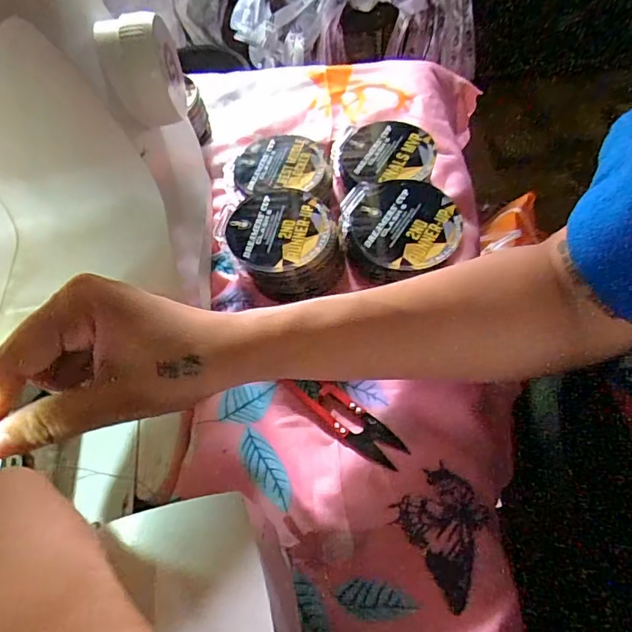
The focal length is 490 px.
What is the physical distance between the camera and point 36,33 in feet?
0.79

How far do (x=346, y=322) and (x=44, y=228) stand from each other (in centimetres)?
20.1

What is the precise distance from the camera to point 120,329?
0.21m

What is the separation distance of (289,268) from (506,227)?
70.8 centimetres

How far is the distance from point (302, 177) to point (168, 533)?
0.27 m

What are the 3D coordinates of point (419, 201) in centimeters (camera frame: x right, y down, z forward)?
(7.5, -8.3, 35.7)

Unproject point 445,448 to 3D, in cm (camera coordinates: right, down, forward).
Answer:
(7.9, 8.2, 30.2)

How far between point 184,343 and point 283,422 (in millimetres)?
119

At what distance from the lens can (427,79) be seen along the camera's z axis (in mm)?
502

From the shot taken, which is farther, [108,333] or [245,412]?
[245,412]

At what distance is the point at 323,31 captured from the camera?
951 millimetres

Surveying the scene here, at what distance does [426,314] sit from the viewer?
0.899 ft

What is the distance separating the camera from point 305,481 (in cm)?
29.8

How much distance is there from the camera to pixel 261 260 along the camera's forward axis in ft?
1.12

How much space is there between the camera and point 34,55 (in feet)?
0.82

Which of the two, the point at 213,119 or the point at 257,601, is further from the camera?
the point at 213,119

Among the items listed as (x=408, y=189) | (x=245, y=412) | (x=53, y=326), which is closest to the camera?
(x=53, y=326)

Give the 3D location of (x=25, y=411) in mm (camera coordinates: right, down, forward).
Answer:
(-120, 40, 204)

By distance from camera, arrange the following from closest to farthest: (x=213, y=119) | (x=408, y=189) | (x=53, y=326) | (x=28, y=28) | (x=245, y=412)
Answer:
(x=53, y=326), (x=28, y=28), (x=245, y=412), (x=408, y=189), (x=213, y=119)

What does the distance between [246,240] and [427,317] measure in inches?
5.69

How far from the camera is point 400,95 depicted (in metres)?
0.48

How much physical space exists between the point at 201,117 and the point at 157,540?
38.4 cm

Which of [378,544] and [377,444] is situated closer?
[378,544]
